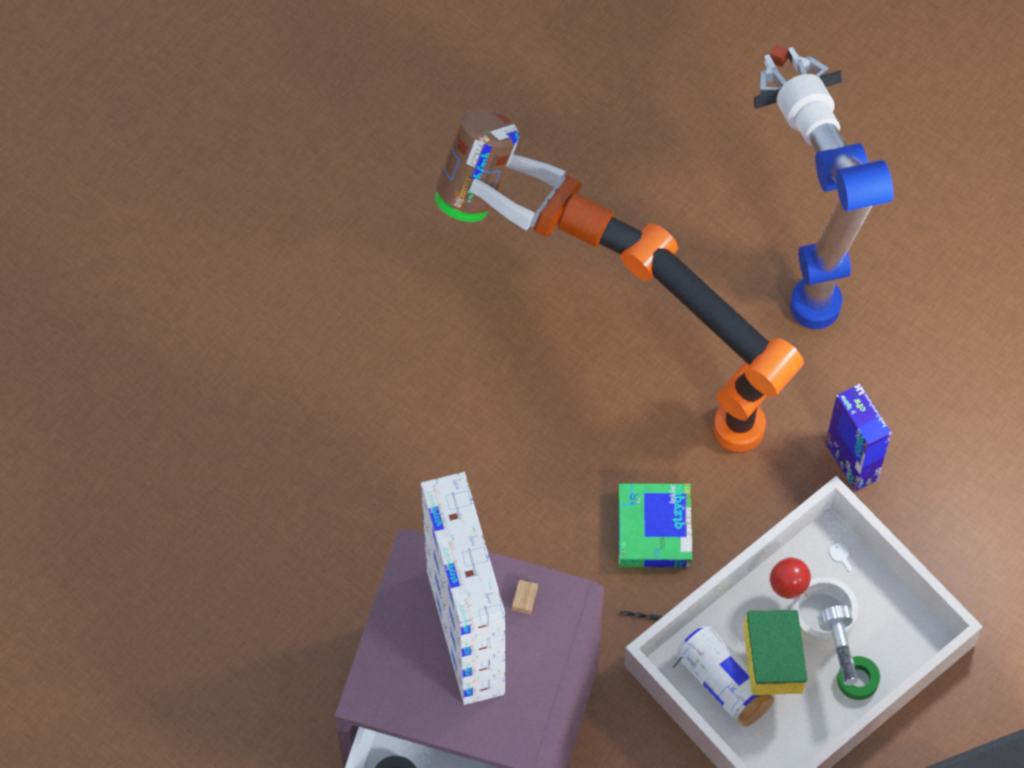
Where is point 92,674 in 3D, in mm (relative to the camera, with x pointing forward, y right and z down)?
(4341, -593, 411)

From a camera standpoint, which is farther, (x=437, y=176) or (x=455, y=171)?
(x=437, y=176)

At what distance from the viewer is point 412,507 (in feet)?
14.595

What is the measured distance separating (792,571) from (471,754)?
600 millimetres

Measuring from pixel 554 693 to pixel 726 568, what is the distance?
1.460 feet

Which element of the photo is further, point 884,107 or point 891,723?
point 884,107

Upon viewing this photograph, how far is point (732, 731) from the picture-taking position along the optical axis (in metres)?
4.303

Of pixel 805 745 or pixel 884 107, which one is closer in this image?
pixel 805 745

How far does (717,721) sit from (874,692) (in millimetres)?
226

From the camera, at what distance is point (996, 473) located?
4.471m

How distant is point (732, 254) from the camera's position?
4622 mm

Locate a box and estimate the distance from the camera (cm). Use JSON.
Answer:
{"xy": [655, 525], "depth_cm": 440.3}

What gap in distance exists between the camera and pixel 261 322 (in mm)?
4574

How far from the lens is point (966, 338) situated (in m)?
4.563

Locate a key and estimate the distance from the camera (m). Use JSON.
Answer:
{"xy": [840, 554], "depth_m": 4.411}

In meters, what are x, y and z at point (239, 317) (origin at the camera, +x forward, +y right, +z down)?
(4.577, -0.406, -0.099)

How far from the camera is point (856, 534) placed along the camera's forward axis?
14.526 ft

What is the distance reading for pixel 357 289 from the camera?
180.99 inches

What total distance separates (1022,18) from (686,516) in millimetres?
1014
